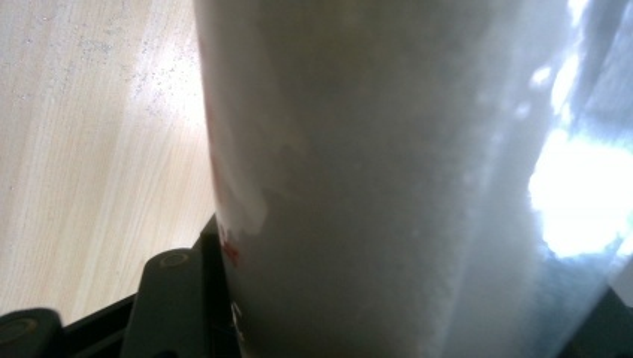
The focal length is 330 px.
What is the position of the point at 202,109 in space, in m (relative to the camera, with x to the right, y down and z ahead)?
(-0.107, -0.065, 0.305)

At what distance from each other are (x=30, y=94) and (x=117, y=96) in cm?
5.3

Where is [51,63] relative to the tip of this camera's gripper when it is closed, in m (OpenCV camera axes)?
(-0.135, -0.062, 0.041)

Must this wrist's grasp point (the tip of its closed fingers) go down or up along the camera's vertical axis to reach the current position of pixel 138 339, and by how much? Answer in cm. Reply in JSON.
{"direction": "down", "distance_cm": 1.9}

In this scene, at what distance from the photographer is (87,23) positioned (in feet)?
0.542

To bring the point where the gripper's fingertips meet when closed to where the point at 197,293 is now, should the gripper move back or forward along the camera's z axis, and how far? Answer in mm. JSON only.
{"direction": "back", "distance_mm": 50}

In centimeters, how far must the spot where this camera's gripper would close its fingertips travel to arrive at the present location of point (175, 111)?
20.5

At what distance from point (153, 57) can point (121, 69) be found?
0.030m

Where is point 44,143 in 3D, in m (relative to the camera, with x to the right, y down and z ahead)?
(-0.137, -0.018, 0.162)

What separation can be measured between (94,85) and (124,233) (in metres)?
0.117

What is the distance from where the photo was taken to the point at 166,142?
26.6 cm

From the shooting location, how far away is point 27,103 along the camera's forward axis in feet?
0.487

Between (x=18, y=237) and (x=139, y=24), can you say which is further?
(x=139, y=24)

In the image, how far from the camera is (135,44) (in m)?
0.200

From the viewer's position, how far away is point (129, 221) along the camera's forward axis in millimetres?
248

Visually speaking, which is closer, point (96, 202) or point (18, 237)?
point (18, 237)

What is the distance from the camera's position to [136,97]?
0.710ft

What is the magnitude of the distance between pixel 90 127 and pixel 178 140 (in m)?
0.097

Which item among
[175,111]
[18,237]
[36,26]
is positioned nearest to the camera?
[36,26]

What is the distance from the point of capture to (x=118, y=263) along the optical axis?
0.823 feet

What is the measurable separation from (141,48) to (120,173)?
0.278ft

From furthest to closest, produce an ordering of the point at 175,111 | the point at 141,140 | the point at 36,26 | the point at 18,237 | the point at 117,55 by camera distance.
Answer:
the point at 175,111 > the point at 141,140 > the point at 117,55 > the point at 18,237 > the point at 36,26

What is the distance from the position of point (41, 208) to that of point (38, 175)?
0.75 inches

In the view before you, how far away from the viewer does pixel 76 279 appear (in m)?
0.212

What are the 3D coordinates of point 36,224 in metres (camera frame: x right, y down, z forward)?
(-0.149, 0.024, 0.172)

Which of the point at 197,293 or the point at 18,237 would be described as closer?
the point at 197,293

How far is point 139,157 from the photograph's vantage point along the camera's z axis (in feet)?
0.780
